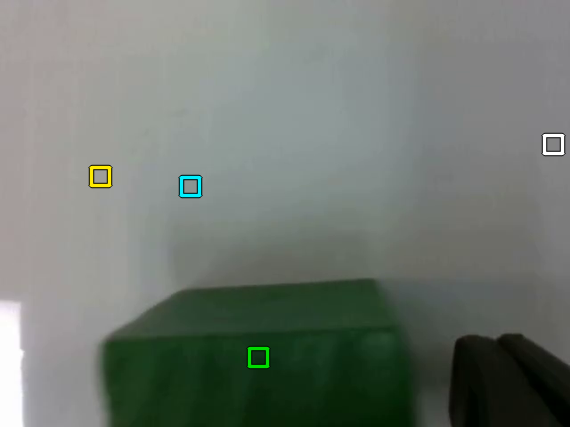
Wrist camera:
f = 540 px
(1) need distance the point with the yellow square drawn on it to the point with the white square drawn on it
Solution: around 11cm
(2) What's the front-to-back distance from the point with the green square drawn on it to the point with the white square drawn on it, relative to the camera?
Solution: around 4cm
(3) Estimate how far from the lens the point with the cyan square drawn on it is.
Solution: around 14cm
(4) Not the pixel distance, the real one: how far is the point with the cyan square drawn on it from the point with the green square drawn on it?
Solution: around 6cm
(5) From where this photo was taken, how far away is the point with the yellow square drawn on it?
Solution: around 14cm
